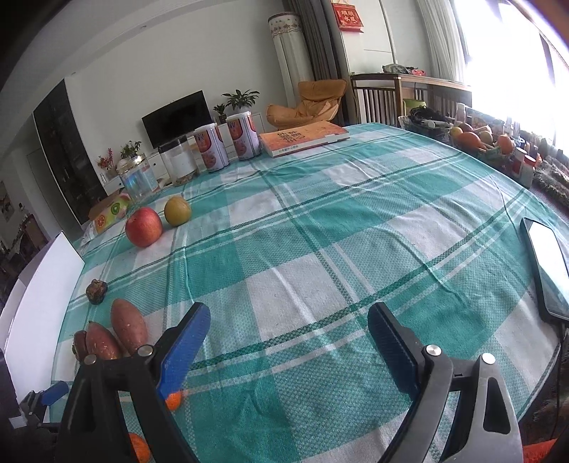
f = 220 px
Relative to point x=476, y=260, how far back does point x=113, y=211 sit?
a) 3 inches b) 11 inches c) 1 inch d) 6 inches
b

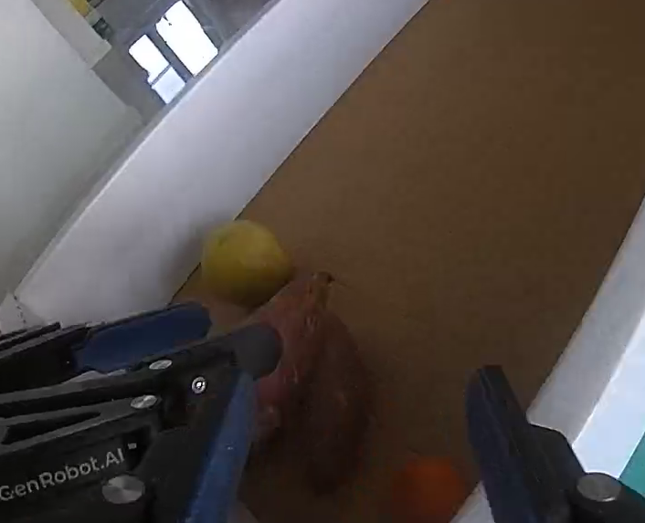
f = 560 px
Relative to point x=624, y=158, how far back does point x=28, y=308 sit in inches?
2 inches

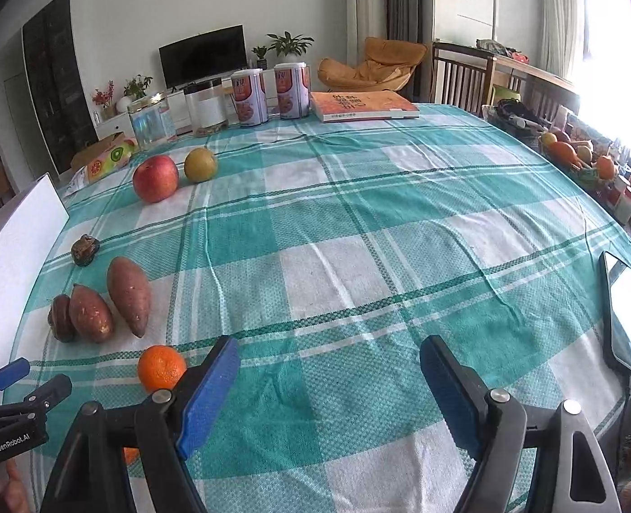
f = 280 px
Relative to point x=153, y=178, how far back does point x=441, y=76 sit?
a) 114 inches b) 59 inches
b

